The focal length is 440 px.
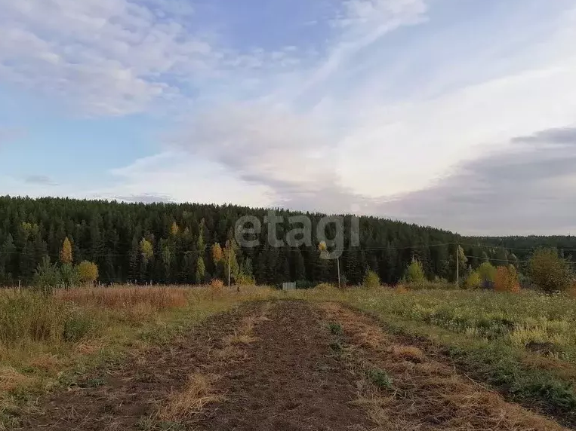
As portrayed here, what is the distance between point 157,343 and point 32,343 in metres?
2.72

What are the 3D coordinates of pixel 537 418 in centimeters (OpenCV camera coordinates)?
(287, 235, 485)

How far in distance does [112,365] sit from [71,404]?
2.33m

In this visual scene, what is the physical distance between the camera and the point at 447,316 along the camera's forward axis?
14.8 metres

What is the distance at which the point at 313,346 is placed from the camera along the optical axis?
1024 cm

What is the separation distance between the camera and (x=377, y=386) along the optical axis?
21.2ft

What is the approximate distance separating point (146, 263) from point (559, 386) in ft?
261

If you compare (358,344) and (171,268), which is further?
(171,268)

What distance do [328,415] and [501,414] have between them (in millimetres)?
2027

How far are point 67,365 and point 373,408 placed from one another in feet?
17.7

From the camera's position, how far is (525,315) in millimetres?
13650

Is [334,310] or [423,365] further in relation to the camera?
[334,310]

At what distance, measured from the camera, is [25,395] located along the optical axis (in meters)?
5.83

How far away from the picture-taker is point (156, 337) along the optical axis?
1103 centimetres

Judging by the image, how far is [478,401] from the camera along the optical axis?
18.1 ft

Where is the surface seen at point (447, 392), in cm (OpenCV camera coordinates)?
(226, 253, 603)

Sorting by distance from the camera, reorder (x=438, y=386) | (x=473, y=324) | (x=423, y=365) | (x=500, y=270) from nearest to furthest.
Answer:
(x=438, y=386)
(x=423, y=365)
(x=473, y=324)
(x=500, y=270)

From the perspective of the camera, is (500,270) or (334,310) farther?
(500,270)

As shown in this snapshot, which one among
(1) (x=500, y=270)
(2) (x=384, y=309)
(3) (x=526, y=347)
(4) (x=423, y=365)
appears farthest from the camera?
(1) (x=500, y=270)

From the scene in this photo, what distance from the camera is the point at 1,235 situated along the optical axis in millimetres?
77143

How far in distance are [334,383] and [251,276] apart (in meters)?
68.9

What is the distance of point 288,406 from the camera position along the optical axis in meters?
5.49

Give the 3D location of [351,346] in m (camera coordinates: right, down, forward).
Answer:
(1.50, 3.11, 10.14)
